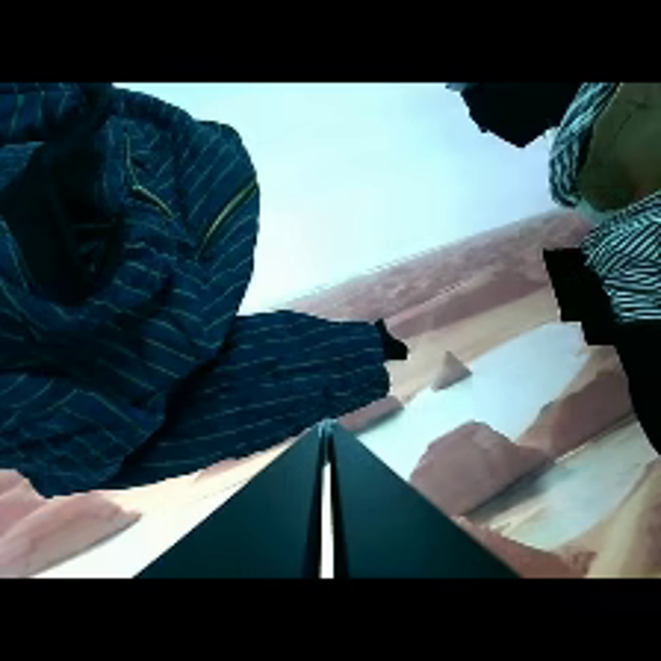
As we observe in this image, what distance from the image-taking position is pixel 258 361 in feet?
1.95

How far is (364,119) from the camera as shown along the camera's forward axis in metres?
0.90

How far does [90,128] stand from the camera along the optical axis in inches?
21.61

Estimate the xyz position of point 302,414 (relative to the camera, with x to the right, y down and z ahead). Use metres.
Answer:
(-0.005, 0.062, 0.600)

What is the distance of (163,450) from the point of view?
554mm

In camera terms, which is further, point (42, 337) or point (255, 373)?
point (255, 373)

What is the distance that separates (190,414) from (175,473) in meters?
0.05

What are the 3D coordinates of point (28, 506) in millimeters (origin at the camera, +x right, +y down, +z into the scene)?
(-225, 133, 569)

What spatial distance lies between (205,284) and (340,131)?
0.39m

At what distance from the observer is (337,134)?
0.88 metres

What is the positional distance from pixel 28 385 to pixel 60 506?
198mm

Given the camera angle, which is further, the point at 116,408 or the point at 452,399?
the point at 452,399

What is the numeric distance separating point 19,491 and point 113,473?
115 mm

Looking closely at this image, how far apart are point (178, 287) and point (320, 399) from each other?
6.20 inches

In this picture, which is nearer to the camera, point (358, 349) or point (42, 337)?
point (42, 337)

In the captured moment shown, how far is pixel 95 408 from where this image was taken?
0.46 metres

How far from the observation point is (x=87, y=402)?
1.472 feet

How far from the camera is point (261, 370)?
0.59 metres

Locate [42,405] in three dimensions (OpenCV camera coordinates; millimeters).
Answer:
(-159, 39, 425)

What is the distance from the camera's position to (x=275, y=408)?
58.6cm

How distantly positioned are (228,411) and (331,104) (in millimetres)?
484
